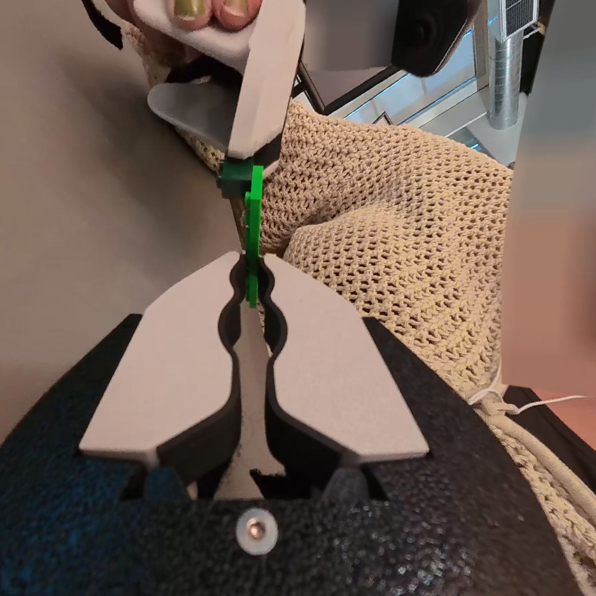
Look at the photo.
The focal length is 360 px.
- Distance from camera to the point at <488, 148> minus distance to the point at <408, 322>: what is it? Round it.
- I'd say 459 cm.
- i need the depth for the point at <534, 472>
Round it.
- The depth is 21 cm.
- How far back is the point at <394, 152> relative to the point at <378, 441>, as seen by the camera? Round it.
- My estimate is 28 cm.
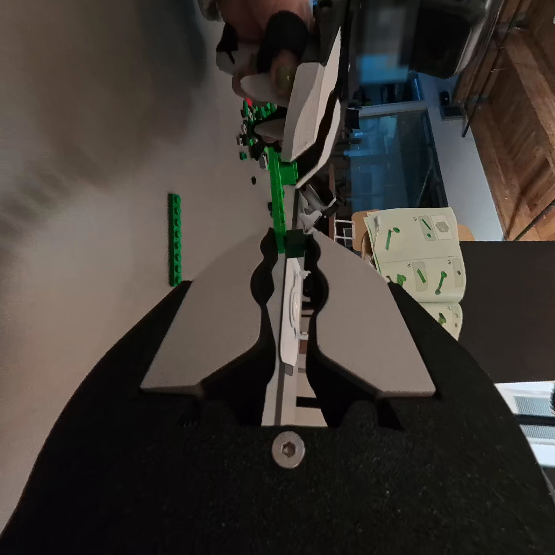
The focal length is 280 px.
- Distance from camera to the point at <137, 247> minus distance to the point at <394, 337>: what is it? Round it.
- I'd say 9 cm.
- i need the depth for the point at <34, 3>
Round it.
- The depth is 11 cm.
